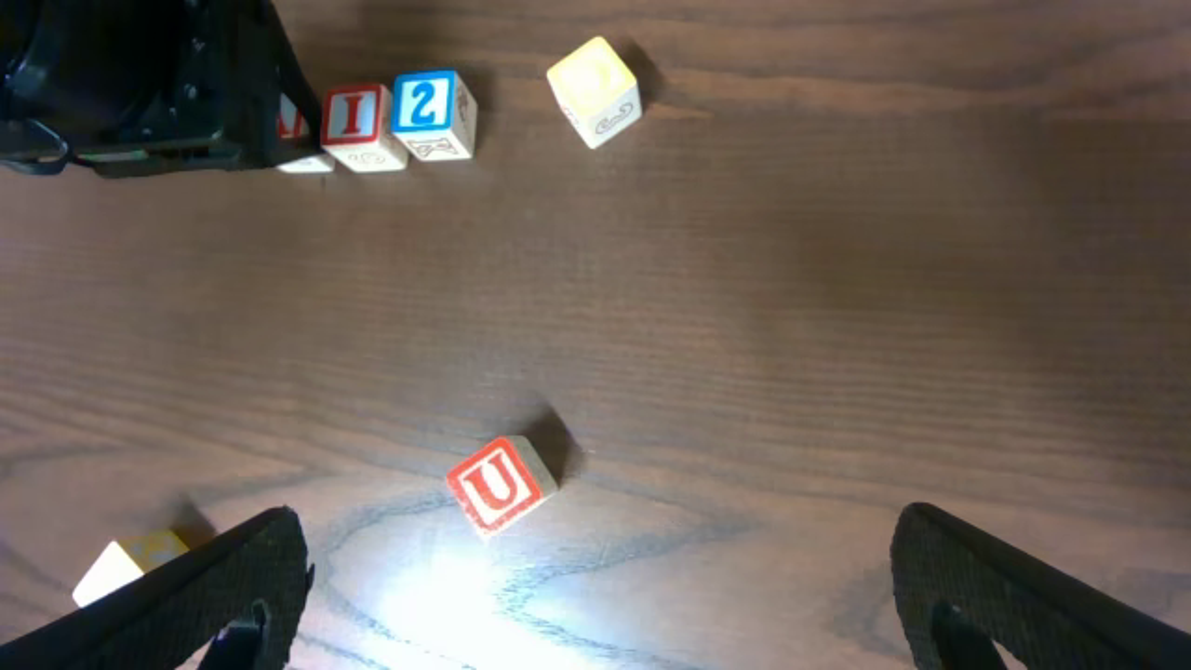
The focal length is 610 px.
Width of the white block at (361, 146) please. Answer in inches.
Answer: 1.2 inches
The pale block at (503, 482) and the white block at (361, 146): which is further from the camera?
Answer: The white block
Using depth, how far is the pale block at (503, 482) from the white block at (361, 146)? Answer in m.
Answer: 0.165 metres
